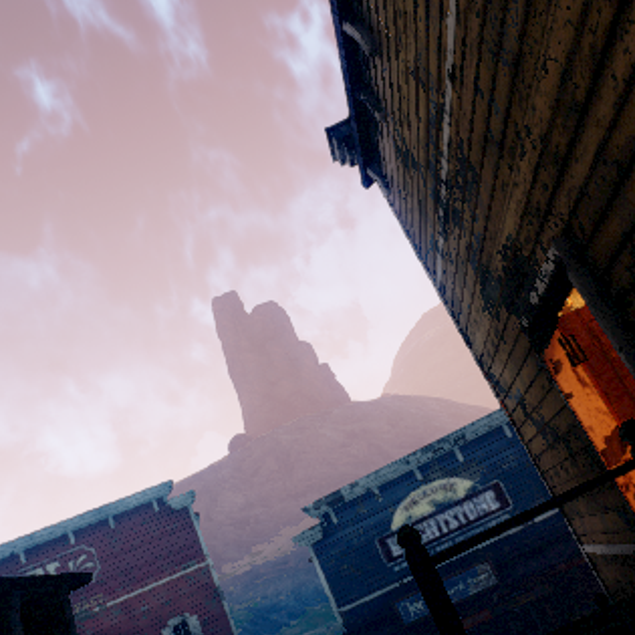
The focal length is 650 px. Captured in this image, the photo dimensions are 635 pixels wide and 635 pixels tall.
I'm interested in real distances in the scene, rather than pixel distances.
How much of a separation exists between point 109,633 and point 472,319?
23.8 metres

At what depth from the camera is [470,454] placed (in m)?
23.2

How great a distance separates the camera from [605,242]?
3.99 metres

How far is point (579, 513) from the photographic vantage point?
7.48 metres

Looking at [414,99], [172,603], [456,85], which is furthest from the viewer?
[172,603]

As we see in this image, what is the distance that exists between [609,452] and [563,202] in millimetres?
2421

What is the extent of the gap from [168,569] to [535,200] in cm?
2639

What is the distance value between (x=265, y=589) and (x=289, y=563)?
4009 mm

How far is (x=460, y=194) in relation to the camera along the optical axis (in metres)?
6.41

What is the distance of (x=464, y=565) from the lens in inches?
878

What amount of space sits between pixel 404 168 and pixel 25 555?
25414 millimetres

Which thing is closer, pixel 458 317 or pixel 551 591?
pixel 458 317

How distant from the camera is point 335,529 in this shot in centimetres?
2407

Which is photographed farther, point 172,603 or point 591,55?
point 172,603

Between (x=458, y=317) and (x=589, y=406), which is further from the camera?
(x=458, y=317)

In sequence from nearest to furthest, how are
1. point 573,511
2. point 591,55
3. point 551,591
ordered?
point 591,55
point 573,511
point 551,591

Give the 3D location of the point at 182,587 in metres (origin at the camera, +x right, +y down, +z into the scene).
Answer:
(-5.68, 11.44, 26.81)

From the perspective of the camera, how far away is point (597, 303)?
4273 mm

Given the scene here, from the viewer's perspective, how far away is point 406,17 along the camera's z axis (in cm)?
569

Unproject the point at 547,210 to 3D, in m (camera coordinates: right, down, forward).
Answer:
(1.64, -0.75, 4.61)

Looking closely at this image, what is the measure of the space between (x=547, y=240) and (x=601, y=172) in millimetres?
1204

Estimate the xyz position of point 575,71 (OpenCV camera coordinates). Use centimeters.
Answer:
(138, -130, 349)

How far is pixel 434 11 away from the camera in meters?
4.99
